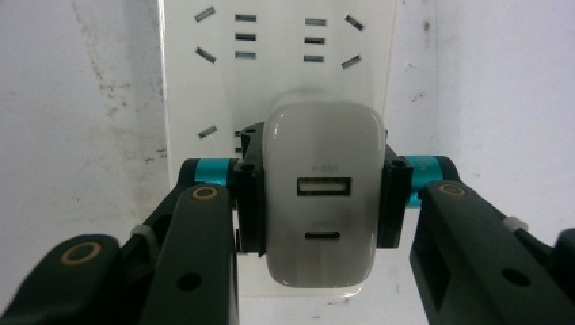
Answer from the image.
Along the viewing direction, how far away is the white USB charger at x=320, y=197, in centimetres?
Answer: 6.3
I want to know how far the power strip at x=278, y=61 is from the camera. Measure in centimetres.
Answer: 10.9
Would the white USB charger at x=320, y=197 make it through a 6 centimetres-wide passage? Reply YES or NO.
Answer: YES.
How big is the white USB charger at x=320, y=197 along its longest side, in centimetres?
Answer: 4.3
